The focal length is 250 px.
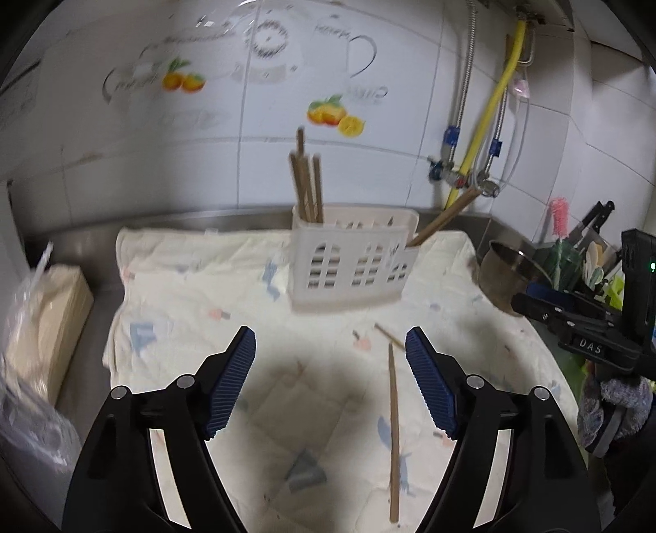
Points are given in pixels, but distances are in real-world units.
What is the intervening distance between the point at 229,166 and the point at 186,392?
0.35 meters

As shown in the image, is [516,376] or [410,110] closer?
[516,376]

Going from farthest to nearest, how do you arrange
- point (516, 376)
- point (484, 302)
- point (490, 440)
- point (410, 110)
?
point (484, 302) → point (410, 110) → point (516, 376) → point (490, 440)

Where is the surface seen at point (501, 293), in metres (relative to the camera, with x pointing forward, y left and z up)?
(0.421, -0.341, -0.057)

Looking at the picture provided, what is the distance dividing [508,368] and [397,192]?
1.264ft

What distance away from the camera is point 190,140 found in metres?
0.29

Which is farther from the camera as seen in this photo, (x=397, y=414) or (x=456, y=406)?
(x=397, y=414)

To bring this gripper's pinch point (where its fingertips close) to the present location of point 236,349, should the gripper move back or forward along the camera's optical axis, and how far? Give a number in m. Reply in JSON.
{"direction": "back", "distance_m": 0.038}

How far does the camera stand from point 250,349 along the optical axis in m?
0.11

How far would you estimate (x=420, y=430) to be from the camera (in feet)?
0.75

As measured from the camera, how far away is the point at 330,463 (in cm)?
19.1

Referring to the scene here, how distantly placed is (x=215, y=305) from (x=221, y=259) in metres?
0.07

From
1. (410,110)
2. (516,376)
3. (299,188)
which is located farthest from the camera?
(410,110)

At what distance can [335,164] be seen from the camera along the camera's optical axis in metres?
0.40

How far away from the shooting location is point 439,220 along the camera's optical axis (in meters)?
0.31

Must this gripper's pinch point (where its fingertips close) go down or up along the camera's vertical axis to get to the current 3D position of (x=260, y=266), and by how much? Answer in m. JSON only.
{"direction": "up", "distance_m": 0.032}

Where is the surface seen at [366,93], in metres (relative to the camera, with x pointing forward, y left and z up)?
(0.342, -0.059, 0.281)

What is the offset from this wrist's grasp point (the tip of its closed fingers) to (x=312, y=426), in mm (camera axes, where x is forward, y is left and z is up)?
(94, 18, -133)

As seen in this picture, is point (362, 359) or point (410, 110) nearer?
point (362, 359)

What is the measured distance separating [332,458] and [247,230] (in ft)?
1.09

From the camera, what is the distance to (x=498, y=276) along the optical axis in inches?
16.65

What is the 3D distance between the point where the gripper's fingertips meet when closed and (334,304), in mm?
238

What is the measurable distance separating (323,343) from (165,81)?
1.429ft

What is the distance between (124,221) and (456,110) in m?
0.61

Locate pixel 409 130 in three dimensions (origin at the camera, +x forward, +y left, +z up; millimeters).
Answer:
(405, -146, 249)

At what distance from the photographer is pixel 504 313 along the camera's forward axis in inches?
16.71

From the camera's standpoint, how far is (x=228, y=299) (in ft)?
1.17
